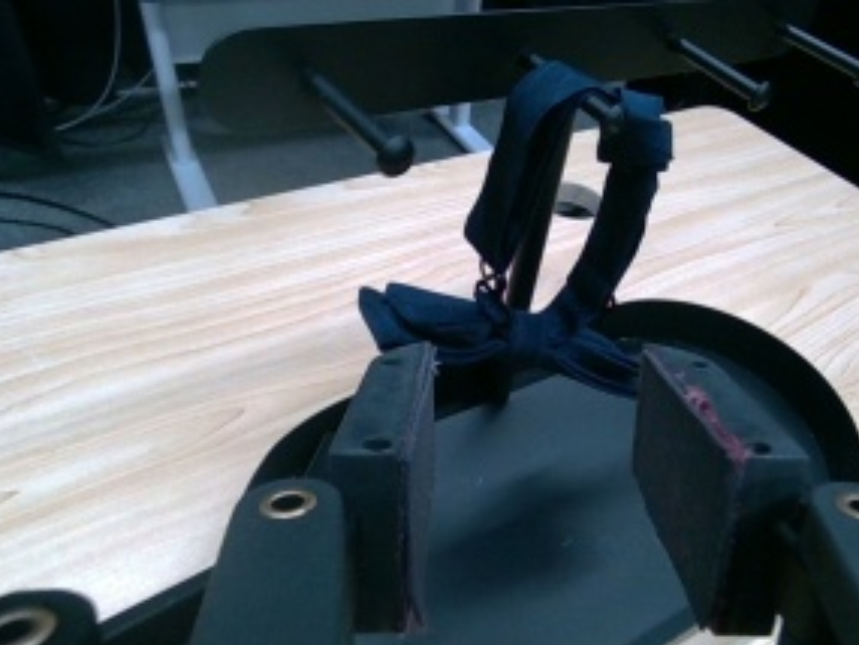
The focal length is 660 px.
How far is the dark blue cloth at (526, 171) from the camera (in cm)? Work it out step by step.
True size: about 9.6 cm
Edge pixels: (494, 356), (545, 65)
Size in the image = sqrt((545 - 494)^2 + (356 - 65)^2) = 295 px
Distance = focal length * true size / size in the image = 660 * 9.6 / 295 = 21.5 cm
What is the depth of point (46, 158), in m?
1.584
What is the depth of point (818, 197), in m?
0.531
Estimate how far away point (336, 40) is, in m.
0.154
